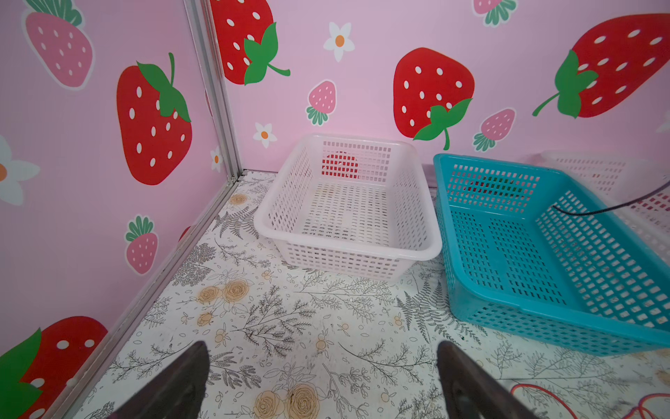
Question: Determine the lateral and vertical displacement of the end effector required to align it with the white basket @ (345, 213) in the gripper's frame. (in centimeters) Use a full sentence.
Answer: The alignment correction needed for the white basket @ (345, 213) in the end effector's frame is 4.9 cm right and 12.8 cm down.

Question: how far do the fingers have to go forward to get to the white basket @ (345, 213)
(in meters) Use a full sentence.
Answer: The along-axis distance from the fingertips to the white basket @ (345, 213) works out to 0.400 m.

